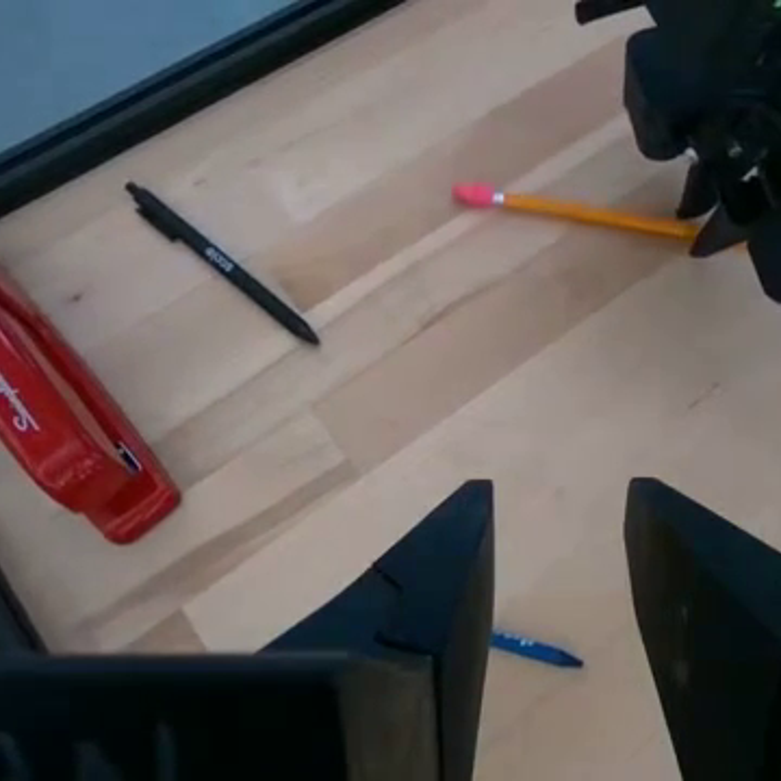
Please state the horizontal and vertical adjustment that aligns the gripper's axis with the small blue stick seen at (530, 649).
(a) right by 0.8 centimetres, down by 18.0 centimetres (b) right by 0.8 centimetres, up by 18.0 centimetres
a
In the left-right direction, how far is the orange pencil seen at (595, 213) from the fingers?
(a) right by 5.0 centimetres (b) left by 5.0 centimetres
a
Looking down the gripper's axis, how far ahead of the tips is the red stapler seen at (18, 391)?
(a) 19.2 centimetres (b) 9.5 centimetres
a
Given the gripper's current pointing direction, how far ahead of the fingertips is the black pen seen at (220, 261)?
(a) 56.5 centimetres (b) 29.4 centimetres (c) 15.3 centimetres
b
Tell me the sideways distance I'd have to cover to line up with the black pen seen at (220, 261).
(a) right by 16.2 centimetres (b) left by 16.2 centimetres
b
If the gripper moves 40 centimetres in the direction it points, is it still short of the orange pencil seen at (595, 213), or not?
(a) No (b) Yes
a
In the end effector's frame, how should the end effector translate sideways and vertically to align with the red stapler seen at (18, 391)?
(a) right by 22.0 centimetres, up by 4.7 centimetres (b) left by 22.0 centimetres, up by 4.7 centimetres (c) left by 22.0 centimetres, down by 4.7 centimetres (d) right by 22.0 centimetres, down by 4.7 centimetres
c
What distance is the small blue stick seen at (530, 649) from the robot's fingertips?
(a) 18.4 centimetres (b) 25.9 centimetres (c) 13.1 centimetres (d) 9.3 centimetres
b
